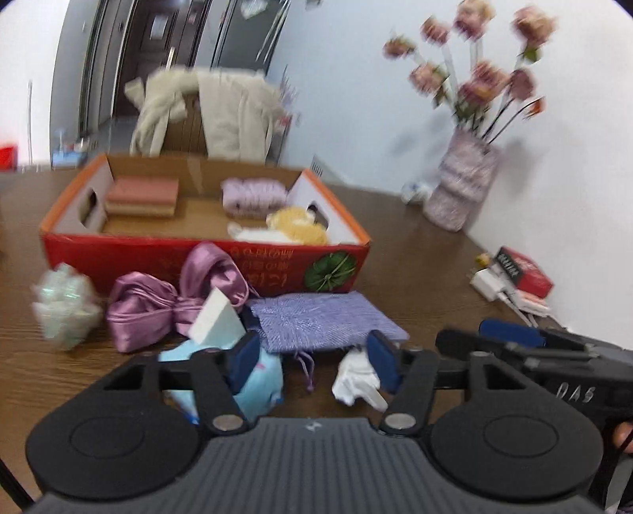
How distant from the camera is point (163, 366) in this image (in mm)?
82

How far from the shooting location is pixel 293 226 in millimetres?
324

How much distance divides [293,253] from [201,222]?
0.575 ft

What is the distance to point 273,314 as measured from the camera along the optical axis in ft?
0.76

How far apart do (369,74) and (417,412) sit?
1301 mm

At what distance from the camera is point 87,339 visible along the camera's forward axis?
0.19 meters

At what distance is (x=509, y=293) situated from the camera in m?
0.47

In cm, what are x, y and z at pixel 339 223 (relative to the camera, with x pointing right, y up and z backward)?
(2.8, 4.9, -35.5)

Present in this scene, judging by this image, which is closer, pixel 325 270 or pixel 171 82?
pixel 325 270

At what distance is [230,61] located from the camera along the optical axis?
2.23m

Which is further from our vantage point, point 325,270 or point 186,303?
point 325,270

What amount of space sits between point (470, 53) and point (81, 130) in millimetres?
3679

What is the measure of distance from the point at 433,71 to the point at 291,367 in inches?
24.09

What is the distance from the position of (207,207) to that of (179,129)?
67.2cm

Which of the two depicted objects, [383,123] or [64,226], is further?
[383,123]

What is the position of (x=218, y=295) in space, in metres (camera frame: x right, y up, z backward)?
(-0.069, -0.023, -0.202)

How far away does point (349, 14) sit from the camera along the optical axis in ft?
3.73

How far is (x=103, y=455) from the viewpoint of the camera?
38 millimetres

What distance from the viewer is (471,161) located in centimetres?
55.6

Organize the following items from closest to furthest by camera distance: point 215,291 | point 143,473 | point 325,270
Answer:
point 143,473 → point 215,291 → point 325,270

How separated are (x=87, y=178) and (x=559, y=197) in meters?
0.82

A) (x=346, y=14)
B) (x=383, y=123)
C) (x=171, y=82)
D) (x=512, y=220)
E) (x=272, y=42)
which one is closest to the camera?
(x=512, y=220)

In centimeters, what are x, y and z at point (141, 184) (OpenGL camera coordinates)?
(-24.6, 11.2, -35.4)
